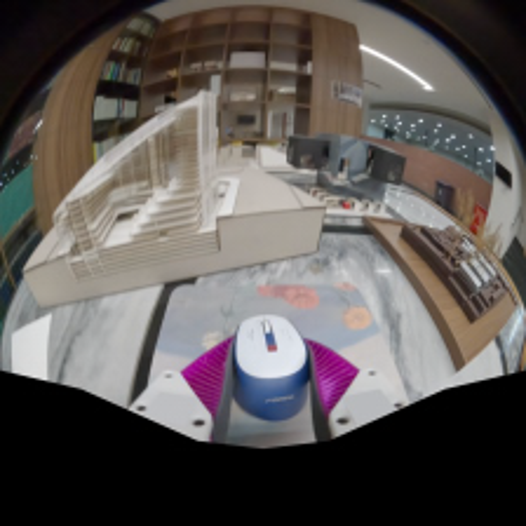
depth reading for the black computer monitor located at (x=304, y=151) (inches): 19.9
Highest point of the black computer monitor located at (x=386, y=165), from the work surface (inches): 7.8
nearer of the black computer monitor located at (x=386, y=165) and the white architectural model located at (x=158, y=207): white architectural model
